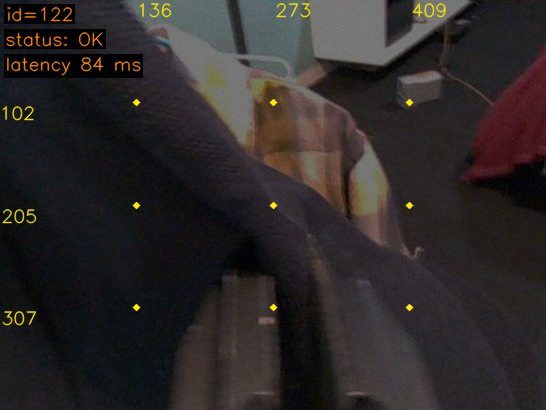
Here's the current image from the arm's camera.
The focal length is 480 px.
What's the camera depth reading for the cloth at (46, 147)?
0.088 m
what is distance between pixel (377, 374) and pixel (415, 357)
0.008 m
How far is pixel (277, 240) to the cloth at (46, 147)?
0.047 m
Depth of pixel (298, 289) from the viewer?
0.083 m
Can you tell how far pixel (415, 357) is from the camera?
0.071 m
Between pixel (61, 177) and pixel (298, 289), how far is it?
0.052 m
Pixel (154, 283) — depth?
0.098 m
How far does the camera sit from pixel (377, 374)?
0.067 m
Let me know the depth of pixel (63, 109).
0.077 m
